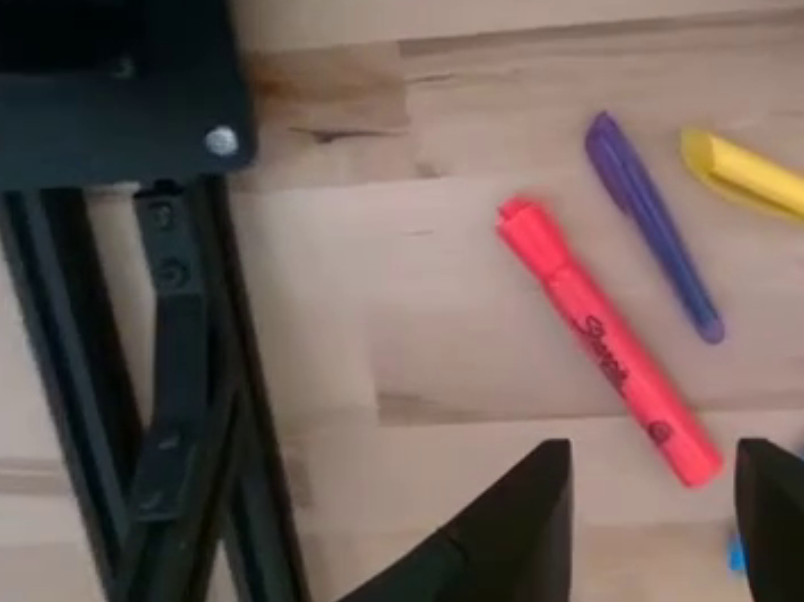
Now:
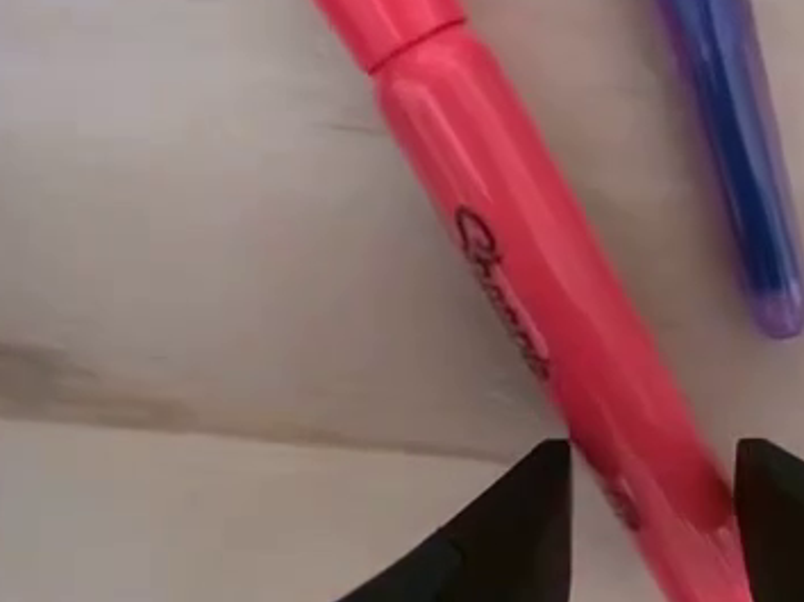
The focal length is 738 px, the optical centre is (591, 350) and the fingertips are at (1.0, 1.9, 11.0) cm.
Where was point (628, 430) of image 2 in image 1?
[651, 401]
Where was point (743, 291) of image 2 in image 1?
[694, 326]
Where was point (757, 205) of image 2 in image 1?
[690, 293]
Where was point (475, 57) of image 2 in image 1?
[575, 264]
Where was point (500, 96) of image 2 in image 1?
[585, 275]
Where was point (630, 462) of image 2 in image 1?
[652, 414]
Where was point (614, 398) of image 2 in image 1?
[643, 390]
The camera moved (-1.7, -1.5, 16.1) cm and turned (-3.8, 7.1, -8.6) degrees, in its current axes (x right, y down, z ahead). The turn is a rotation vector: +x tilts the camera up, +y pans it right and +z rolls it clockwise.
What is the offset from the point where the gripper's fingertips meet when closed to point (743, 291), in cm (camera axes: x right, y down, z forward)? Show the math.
Same point in image 1: (694, 326)
Lens distortion: small
Without the rotation = (694, 326) rotated by (3.8, -7.1, 8.6) degrees = (608, 286)
Shift in x = 608 - 743 = -135 px
Pixels from centre = 608 - 591 = 17 px
Depth = (focal length * move right - pixels from centre * move ahead) / shift = (738 * (-1.7) - 17 * 16.1) / (-135) = (-1254.6 - 273.7) / (-135) = -1528.3 / (-135) = 11.3 cm
Right of the camera = (x - centre x) * depth / focal length = (743 - 591) * 11.3 / 738 = 2.3 cm
Down from the camera = (y - centre y) * depth / focal length = (291 - 350) * 11.3 / 738 = -0.9 cm
Offset = (right, down, depth) - fingertips = (2.3, -0.9, 11.3) - (1.0, 1.9, 11.0) = (1.3, -2.8, 0.3) cm
Would the fingertips close on that exact spot? no
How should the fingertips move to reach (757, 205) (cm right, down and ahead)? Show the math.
Same point in image 1: (690, 293)
Lens distortion: small
Without the rotation = (690, 293) rotated by (3.8, -7.1, 8.6) degrees = (610, 253)
Shift in x = 610 - 757 = -147 px
Pixels from centre = 610 - 591 = 19 px
Depth = (focal length * move right - pixels from centre * move ahead) / shift = (738 * (-1.7) - 19 * 16.1) / (-147) = (-1254.6 - 305.9) / (-147) = -1560.5 / (-147) = 10.6 cm
Right of the camera = (x - centre x) * depth / focal length = (757 - 591) * 10.6 / 738 = 2.4 cm
Down from the camera = (y - centre y) * depth / focal length = (205 - 350) * 10.6 / 738 = -2.1 cm
Offset = (right, down, depth) - fingertips = (2.4, -2.1, 10.6) - (1.0, 1.9, 11.0) = (1.4, -4.0, -0.4) cm
Would the fingertips close on that exact spot? no
